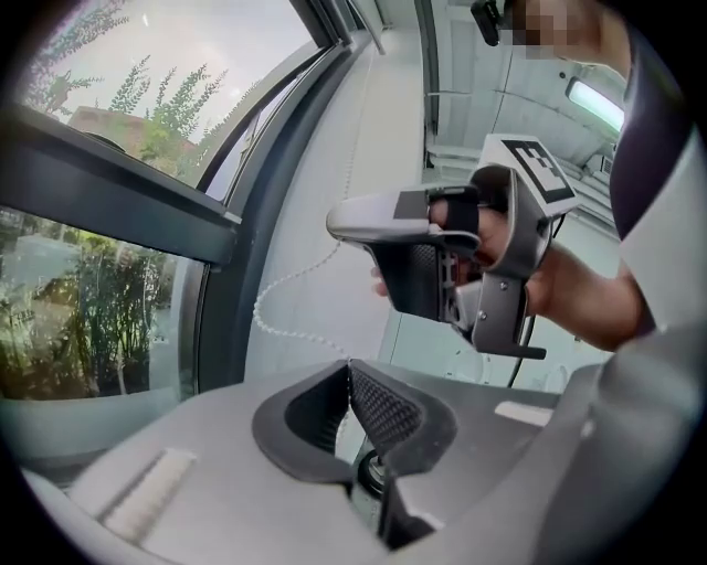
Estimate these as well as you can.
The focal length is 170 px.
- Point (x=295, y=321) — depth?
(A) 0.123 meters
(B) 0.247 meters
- B
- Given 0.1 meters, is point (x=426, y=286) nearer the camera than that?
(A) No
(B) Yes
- A
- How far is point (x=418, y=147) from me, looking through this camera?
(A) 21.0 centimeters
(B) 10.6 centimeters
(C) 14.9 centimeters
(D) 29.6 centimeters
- A
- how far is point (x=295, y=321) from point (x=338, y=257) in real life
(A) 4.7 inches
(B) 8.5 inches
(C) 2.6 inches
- A
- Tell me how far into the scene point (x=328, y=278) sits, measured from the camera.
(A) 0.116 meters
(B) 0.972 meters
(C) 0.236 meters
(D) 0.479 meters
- C
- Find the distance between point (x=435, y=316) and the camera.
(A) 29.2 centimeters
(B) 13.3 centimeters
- B
